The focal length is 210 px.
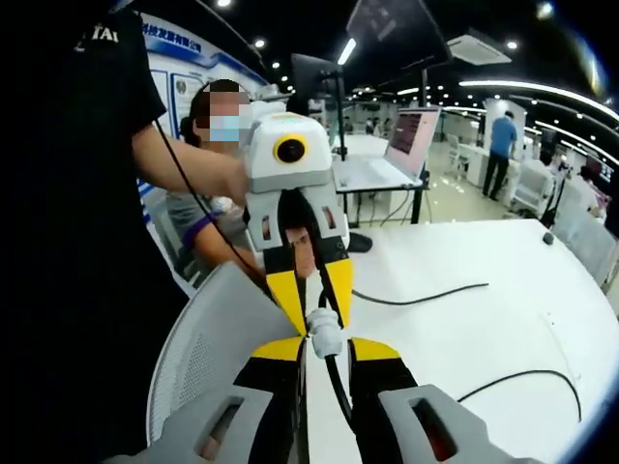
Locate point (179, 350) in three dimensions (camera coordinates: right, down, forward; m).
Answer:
(-0.166, 0.132, 0.177)

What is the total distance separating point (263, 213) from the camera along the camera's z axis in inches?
6.45

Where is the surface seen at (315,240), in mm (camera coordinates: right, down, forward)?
(-2, 0, 167)

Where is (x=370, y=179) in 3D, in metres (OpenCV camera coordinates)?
(0.166, -0.191, 0.609)

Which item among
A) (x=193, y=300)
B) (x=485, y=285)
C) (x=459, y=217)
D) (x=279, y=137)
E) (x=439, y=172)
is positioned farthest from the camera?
(x=439, y=172)

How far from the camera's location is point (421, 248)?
53.3 cm

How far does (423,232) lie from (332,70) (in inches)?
49.55

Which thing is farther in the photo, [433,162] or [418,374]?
[433,162]

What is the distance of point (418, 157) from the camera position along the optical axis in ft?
1.75

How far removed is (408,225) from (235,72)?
3.35 meters

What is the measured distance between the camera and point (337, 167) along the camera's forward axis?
766 millimetres

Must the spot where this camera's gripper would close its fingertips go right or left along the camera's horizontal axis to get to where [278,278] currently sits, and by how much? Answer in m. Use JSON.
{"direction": "left", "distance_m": 0.034}

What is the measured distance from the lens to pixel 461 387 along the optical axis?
0.21m

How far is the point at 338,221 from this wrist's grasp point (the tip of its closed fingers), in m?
0.09

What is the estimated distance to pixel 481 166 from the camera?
2669mm

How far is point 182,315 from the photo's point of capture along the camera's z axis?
206 mm

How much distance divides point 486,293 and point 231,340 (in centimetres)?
54.4

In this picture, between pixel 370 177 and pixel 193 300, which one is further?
pixel 370 177

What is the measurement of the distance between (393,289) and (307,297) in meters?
0.19

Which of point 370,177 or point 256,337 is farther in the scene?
point 370,177

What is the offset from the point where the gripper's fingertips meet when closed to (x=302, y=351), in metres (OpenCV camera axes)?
(-0.012, -0.008, -0.036)

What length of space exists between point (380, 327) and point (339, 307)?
0.25m

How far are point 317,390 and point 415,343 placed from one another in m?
0.19

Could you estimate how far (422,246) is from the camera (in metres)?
0.54

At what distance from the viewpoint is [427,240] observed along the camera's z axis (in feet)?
1.85

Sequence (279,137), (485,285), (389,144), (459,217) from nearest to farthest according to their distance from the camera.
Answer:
(279,137), (485,285), (389,144), (459,217)

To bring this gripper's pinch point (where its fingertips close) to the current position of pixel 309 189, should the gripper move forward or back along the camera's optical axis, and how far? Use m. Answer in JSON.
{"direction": "forward", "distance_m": 0.048}
